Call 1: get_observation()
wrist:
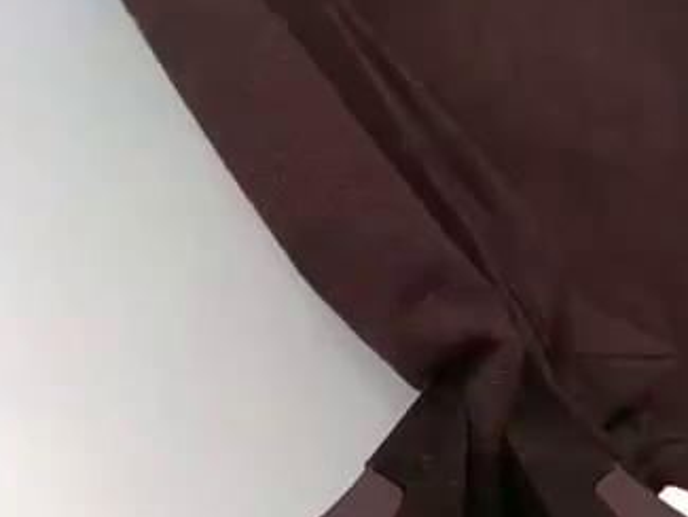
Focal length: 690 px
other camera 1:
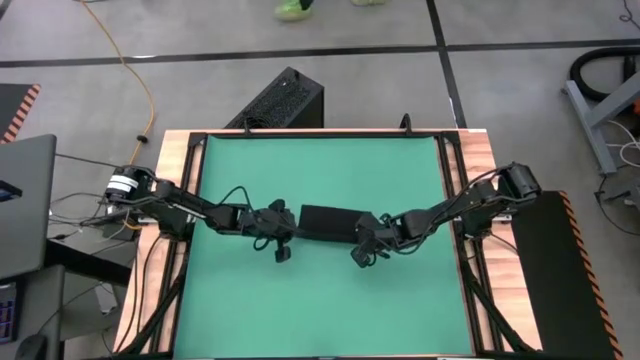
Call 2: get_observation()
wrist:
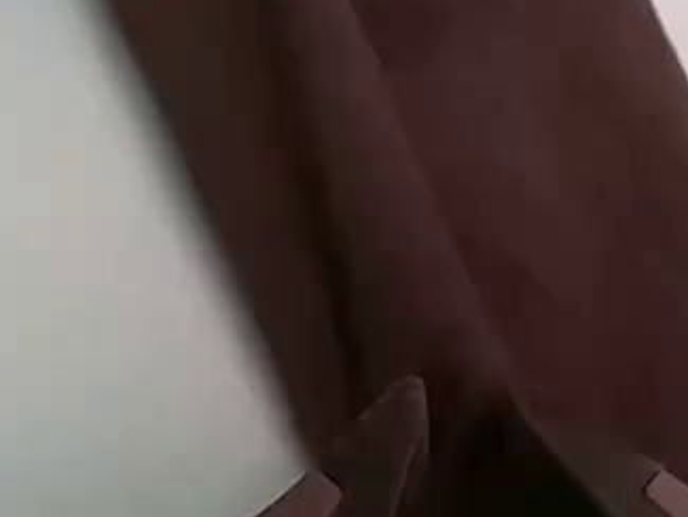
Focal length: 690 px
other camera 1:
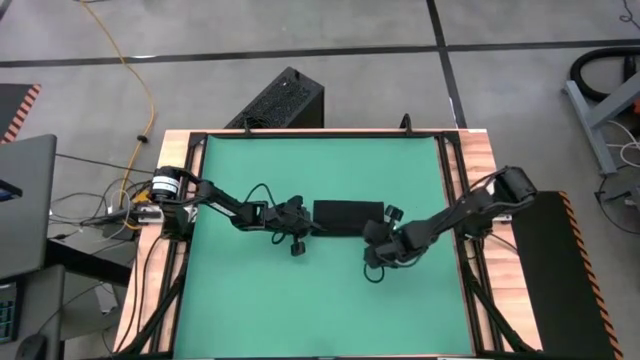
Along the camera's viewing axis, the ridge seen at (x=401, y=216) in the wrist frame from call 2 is five inches out.
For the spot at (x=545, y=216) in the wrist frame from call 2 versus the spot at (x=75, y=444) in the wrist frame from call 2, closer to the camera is the spot at (x=75, y=444) in the wrist frame from call 2.
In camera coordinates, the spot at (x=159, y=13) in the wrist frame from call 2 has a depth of six inches.
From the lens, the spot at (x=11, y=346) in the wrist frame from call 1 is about seven inches away.
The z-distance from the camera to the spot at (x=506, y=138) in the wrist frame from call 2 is six inches.
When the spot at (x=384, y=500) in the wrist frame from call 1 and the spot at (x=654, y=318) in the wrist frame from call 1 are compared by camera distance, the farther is the spot at (x=654, y=318) in the wrist frame from call 1.
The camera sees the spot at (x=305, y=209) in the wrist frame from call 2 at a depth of five inches.
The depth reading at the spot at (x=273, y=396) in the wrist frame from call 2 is five inches.
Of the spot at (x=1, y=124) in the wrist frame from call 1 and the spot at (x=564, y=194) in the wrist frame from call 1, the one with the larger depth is the spot at (x=1, y=124) in the wrist frame from call 1.
